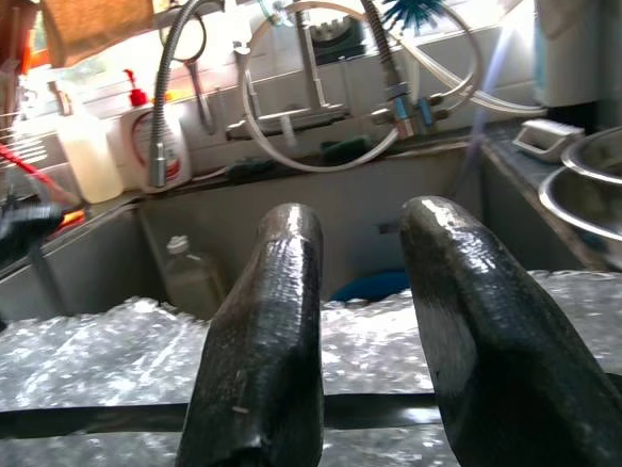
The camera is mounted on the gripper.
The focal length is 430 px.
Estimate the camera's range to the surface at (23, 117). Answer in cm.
approx. 73.3 centimeters
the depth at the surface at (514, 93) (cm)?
approx. 54.6 centimeters
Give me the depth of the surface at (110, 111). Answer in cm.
approx. 74.2 centimeters
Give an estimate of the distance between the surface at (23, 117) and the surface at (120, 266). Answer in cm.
approx. 35.1 centimeters
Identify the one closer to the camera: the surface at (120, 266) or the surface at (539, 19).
the surface at (539, 19)
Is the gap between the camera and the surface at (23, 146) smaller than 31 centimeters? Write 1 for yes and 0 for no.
0
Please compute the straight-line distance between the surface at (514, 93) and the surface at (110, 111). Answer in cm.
approx. 65.0 centimeters
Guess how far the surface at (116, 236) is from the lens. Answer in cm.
approx. 63.6 centimeters
